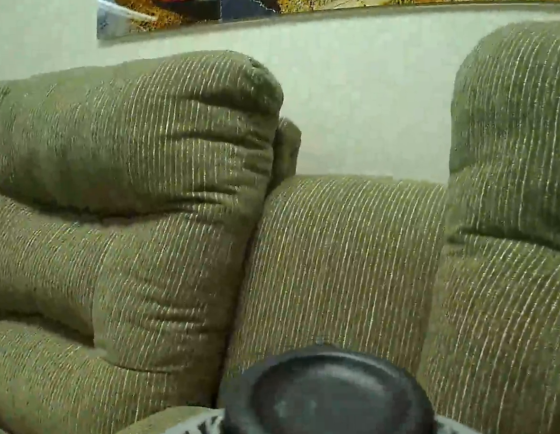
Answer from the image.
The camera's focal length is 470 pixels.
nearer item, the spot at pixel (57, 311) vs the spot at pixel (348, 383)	The spot at pixel (348, 383).
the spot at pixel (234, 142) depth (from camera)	27.6 in.
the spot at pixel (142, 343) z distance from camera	24.6 in.
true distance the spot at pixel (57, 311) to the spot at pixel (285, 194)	16.1 in.
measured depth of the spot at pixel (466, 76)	20.6 in.
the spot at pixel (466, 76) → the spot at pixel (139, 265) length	19.3 in.
